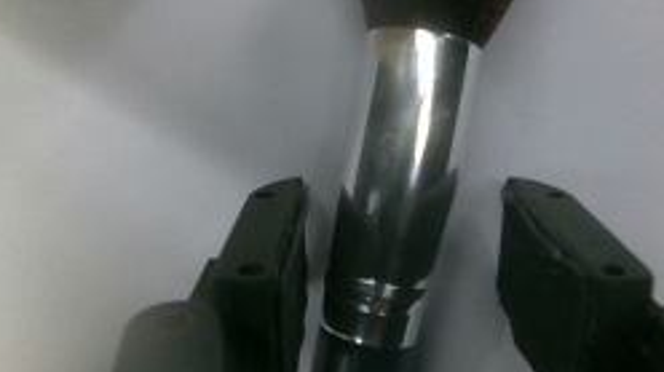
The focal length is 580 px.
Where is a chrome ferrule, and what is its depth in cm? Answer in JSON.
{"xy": [397, 186], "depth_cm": 9.4}
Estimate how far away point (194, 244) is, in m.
0.115
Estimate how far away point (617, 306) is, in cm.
6.8
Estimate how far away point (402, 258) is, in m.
0.094
